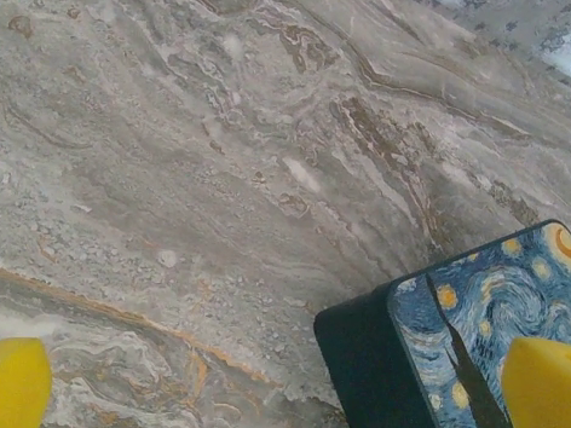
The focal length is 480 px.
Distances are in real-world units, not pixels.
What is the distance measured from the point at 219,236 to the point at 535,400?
21.6 centimetres

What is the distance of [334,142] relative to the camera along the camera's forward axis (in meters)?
0.358

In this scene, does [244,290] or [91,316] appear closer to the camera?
[91,316]

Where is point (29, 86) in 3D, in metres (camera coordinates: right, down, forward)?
(-0.147, -0.073, 0.260)

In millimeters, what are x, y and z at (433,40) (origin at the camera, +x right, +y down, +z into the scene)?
(149, -175, 475)

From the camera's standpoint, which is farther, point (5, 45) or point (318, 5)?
point (318, 5)

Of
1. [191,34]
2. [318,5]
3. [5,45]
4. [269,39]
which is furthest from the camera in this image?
[318,5]

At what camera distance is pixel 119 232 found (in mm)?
257

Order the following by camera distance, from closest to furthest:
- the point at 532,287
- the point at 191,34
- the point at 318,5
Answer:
1. the point at 532,287
2. the point at 191,34
3. the point at 318,5

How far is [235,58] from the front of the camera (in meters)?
0.341

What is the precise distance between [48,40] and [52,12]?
2.2 cm

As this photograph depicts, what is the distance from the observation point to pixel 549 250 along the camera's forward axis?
0.310 m

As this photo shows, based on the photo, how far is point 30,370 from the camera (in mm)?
88

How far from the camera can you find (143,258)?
0.259 m

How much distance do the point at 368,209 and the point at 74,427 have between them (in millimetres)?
229

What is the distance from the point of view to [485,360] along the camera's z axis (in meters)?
0.251

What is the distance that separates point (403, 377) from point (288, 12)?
295 millimetres

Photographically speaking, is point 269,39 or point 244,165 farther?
point 269,39

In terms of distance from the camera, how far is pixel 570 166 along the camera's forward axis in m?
0.511

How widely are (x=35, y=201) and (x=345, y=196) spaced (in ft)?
0.662

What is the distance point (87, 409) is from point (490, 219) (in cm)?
34.2

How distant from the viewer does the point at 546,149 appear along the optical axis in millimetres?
500

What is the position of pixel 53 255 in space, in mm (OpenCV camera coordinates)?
(-118, 21, 237)
